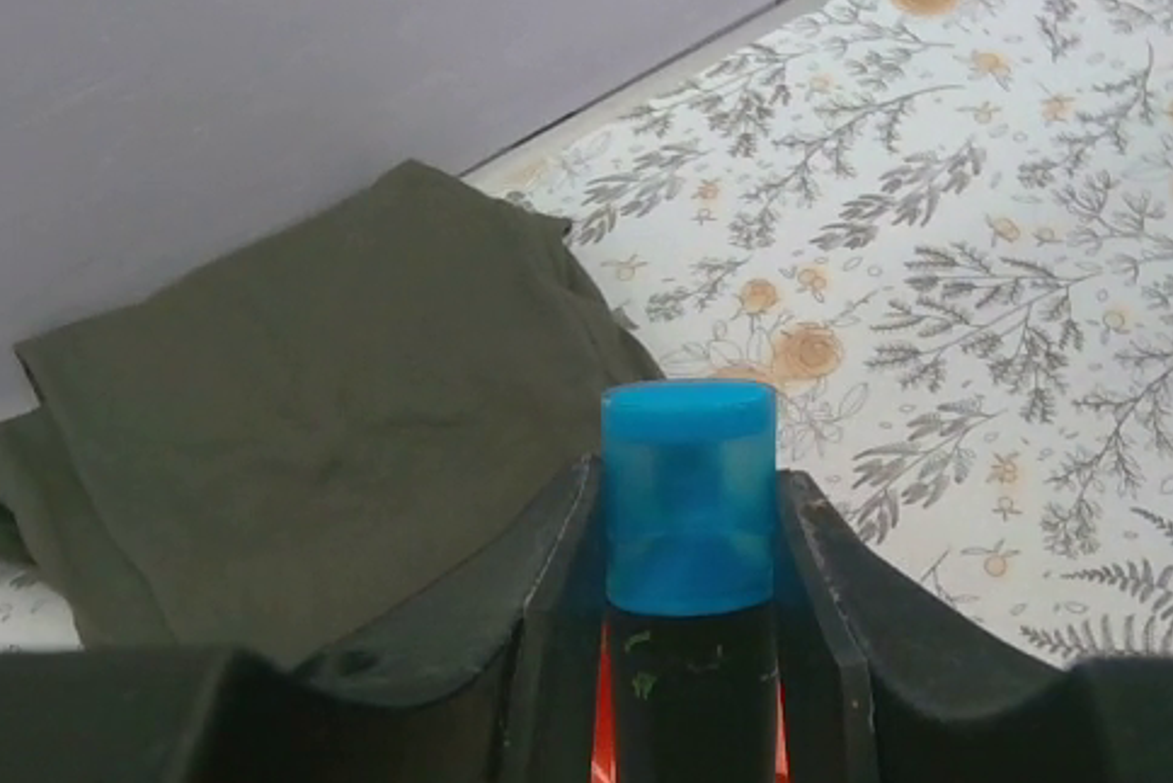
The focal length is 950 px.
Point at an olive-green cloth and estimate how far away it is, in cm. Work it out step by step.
Pixel: (262, 449)
Edge pixels: (32, 562), (600, 294)
Size in pixels = sqrt((600 - 32)**2 + (562 - 294)**2) = 628 px
Real size ~ 24.2 cm
Depth = focal length * real size / size in pixels = 950 * 24.2 / 628 = 36.6 cm
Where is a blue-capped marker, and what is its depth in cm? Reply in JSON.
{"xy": [687, 442], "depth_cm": 12.8}
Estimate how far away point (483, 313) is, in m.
0.409
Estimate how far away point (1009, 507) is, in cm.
39.1
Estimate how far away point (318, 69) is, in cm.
43.7
